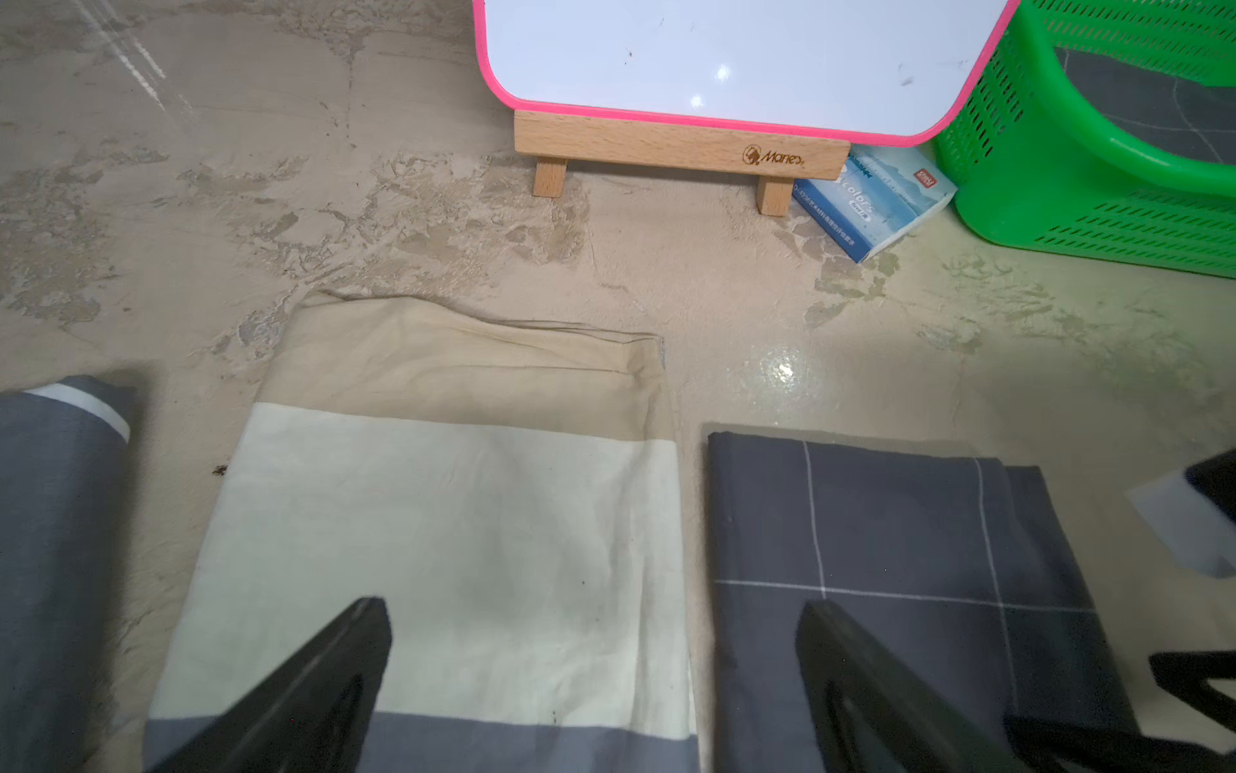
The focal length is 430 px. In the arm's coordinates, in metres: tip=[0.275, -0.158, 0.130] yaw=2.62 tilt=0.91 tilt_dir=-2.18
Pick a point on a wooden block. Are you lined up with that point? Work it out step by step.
Wooden block: pixel (551, 135)
Going straight down, the gripper lands at: (570, 606)
Offset right in the picture ≈ -0.020 m
Offset up in the picture ≈ 0.221 m
Picture right, in the arm's axes = (cos(yaw), sin(yaw)) = (cos(2.62), sin(2.62)) = (-0.867, 0.498)
Picture up, in the arm's axes = (-sin(yaw), cos(yaw)) = (-0.498, -0.867)
Move = offset right * picture right + offset up * picture up = -0.020 * (-0.867, 0.498) + 0.221 * (-0.498, -0.867) = (-0.093, -0.202) m
New position = tip + move = (0.275, -0.158) + (-0.093, -0.202) = (0.182, -0.360) m
Length of the move = sqrt((-0.093)^2 + (-0.202)^2) = 0.222 m
Lined up (within 0.02 m)? 0.222 >= 0.02, so no
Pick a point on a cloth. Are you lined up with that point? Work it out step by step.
Cloth: pixel (452, 471)
Going straight down, the gripper lands at: (570, 606)
Offset right in the picture ≈ -0.060 m
Offset up in the picture ≈ 0.057 m
Picture right, in the arm's axes = (cos(yaw), sin(yaw)) = (cos(2.62), sin(2.62)) = (-0.867, 0.498)
Picture up, in the arm's axes = (-sin(yaw), cos(yaw)) = (-0.498, -0.867)
Move = offset right * picture right + offset up * picture up = -0.060 * (-0.867, 0.498) + 0.057 * (-0.498, -0.867) = (0.024, -0.079) m
New position = tip + move = (0.275, -0.158) + (0.024, -0.079) = (0.299, -0.237) m
Length of the move = sqrt(0.024^2 + (-0.079)^2) = 0.083 m
Lined up (within 0.02 m)? 0.083 >= 0.02, so no
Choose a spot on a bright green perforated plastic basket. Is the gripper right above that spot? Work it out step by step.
Bright green perforated plastic basket: pixel (1066, 186)
Going straight down, the gripper lands at: (570, 606)
Offset right in the picture ≈ 0.285 m
Offset up in the picture ≈ 0.210 m
Picture right, in the arm's axes = (cos(yaw), sin(yaw)) = (cos(2.62), sin(2.62)) = (-0.867, 0.498)
Picture up, in the arm's axes = (-sin(yaw), cos(yaw)) = (-0.498, -0.867)
Move = offset right * picture right + offset up * picture up = 0.285 * (-0.867, 0.498) + 0.210 * (-0.498, -0.867) = (-0.352, -0.040) m
New position = tip + move = (0.275, -0.158) + (-0.352, -0.040) = (-0.077, -0.198) m
Length of the move = sqrt((-0.352)^2 + (-0.040)^2) = 0.354 m
Lined up (within 0.02 m)? 0.354 >= 0.02, so no
